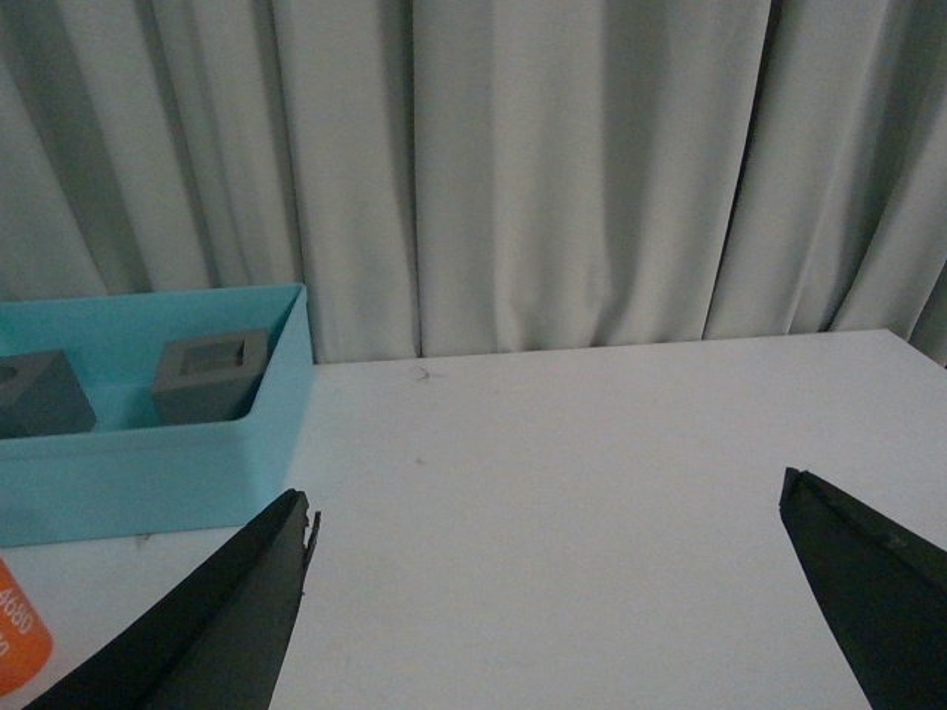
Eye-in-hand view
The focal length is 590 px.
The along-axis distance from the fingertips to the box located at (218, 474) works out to 9.6 inches.
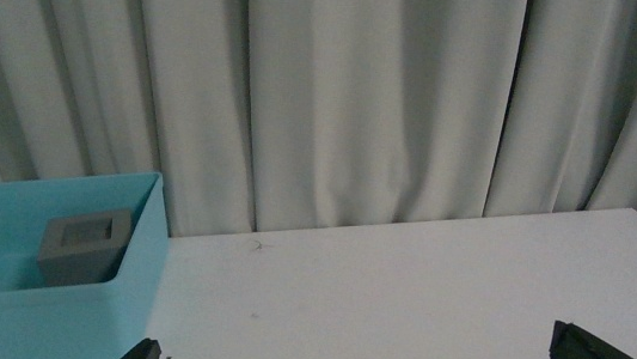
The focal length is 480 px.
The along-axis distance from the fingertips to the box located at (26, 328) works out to 9.4 inches.
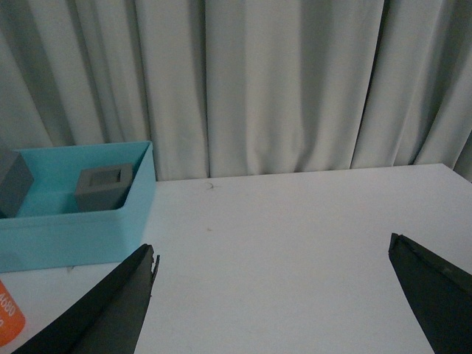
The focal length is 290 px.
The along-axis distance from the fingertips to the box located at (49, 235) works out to 9.2 inches.
